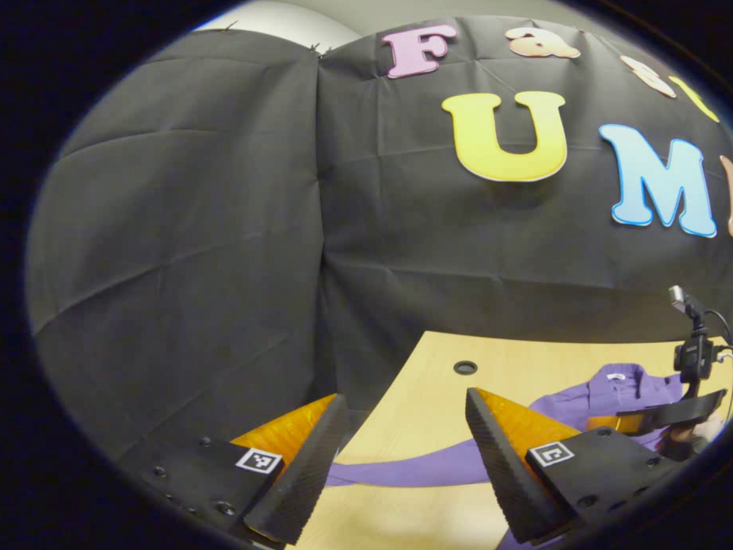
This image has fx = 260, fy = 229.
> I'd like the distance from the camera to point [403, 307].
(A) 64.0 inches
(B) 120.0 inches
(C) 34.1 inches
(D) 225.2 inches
C
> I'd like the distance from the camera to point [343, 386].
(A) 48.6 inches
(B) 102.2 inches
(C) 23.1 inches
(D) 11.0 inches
A
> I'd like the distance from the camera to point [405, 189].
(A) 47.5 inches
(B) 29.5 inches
B
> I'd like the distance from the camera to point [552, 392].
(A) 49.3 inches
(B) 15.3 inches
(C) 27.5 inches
B
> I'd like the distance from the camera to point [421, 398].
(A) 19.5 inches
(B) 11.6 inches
A
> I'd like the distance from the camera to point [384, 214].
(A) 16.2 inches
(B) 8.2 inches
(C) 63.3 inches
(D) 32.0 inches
D
